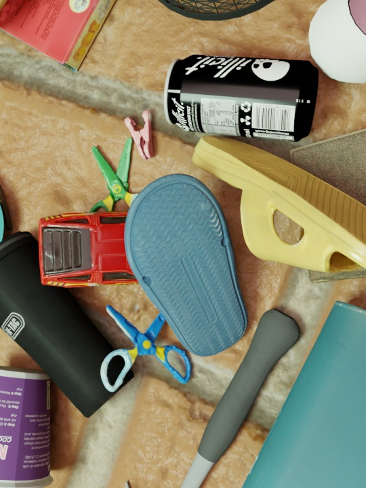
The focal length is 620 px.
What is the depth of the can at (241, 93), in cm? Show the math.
Edge pixels: (164, 90), (316, 102)
Actual span parallel to the image plane ≈ 15.9 cm
Span in pixels = √((316 - 164)² + (102 - 90)²) = 152 px
Depth = focal length × actual span / span in pixels = 620 × 15.9 / 152 = 64.9 cm
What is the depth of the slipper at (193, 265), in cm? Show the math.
Edge pixels: (158, 178), (210, 356)
Actual span parallel to the image plane ≈ 19.0 cm
Span in pixels = √((210 - 158)² + (356 - 178)²) = 185 px
Depth = focal length × actual span / span in pixels = 620 × 19.0 / 185 = 63.7 cm
